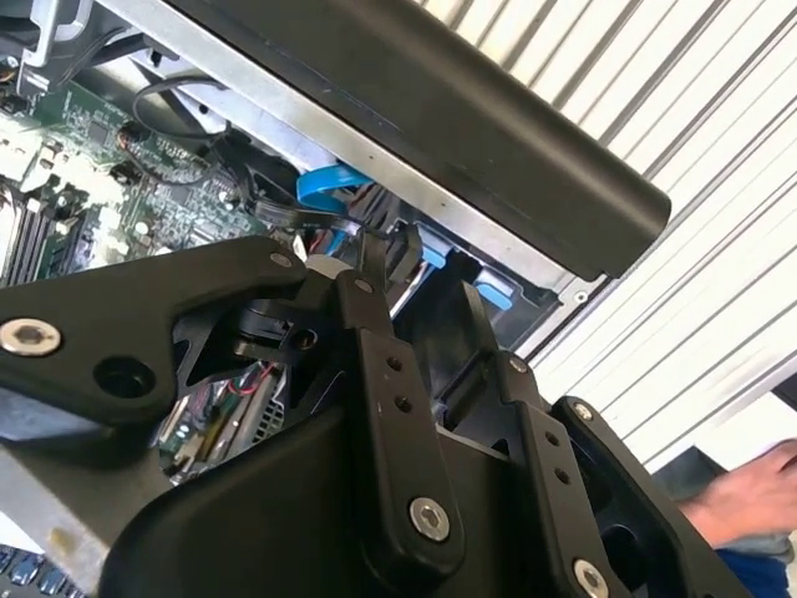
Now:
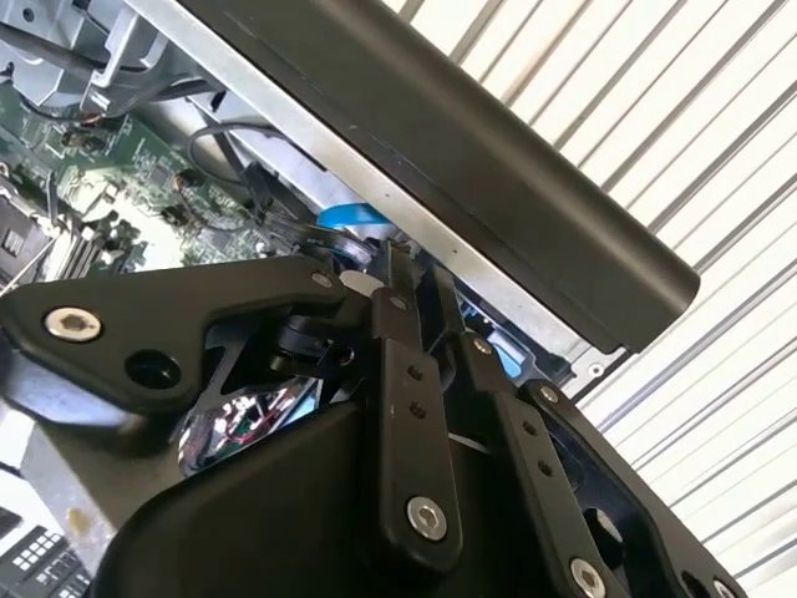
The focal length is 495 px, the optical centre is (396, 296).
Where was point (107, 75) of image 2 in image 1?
[41, 53]
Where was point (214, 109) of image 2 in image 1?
[156, 63]
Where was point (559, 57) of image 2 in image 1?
out of view
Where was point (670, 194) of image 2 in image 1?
[629, 96]
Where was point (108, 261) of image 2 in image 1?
[64, 231]
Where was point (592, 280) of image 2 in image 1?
[575, 218]
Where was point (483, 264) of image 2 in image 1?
[473, 215]
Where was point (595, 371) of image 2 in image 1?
[580, 298]
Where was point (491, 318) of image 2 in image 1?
[479, 258]
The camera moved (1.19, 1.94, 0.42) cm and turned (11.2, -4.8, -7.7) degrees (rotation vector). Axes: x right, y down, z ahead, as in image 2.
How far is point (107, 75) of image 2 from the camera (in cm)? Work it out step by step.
Match in image 1: (41, 53)
Lens distortion: small
Corrected for the turn = (41, 53) rotated by (-11.2, 4.8, 7.7) degrees = (149, 136)
Parallax in y = 136 - 75 = 61 px
Pixels from centre = 136 - 296 = -160 px
Depth = (focal length · move down - pixels from centre · move ahead) / parallax = (495 · 1.94 - (-160) · 0.42) / 61 = (960.3 - (-67.2)) / 61 = 1027.5 / 61 = 16.8 cm
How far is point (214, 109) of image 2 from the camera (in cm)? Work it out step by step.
Match in image 1: (156, 63)
Lens distortion: small
Corrected for the turn = (156, 63) rotated by (-11.2, 4.8, 7.7) degrees = (244, 154)
Parallax in y = 154 - 109 = 45 px
Pixels from centre = 154 - 296 = -142 px
Depth = (focal length · move down - pixels from centre · move ahead) / parallax = (495 · 1.94 - (-142) · 0.42) / 45 = (960.3 - (-59.64)) / 45 = 1019.94 / 45 = 22.7 cm
